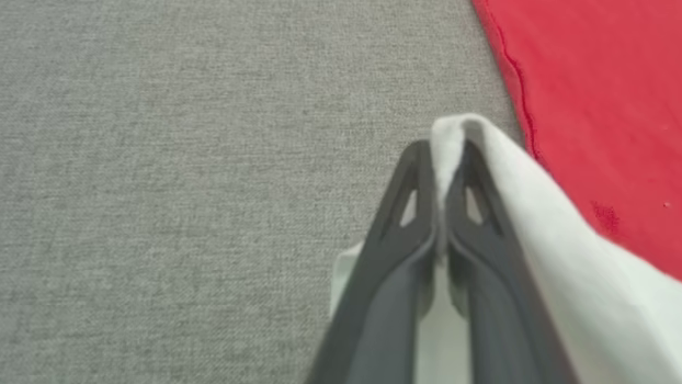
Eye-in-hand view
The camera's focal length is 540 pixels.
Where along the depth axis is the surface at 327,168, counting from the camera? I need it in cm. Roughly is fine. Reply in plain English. The camera sees the surface at 327,168 at a depth of 18 centimetres.
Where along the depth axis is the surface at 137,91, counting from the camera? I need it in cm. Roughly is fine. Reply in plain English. The camera sees the surface at 137,91 at a depth of 21 centimetres.
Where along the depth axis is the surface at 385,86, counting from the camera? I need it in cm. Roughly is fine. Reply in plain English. The camera sees the surface at 385,86 at a depth of 21 centimetres.
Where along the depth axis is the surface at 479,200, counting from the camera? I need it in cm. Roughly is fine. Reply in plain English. The camera sees the surface at 479,200 at a depth of 9 centimetres.
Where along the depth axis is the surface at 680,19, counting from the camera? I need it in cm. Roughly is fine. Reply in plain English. The camera sees the surface at 680,19 at a depth of 23 centimetres.
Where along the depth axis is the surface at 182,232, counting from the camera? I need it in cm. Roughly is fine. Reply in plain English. The camera sees the surface at 182,232 at a depth of 17 centimetres.
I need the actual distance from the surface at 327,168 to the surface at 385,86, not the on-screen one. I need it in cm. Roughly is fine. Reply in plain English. The surface at 327,168 and the surface at 385,86 are 5 centimetres apart.
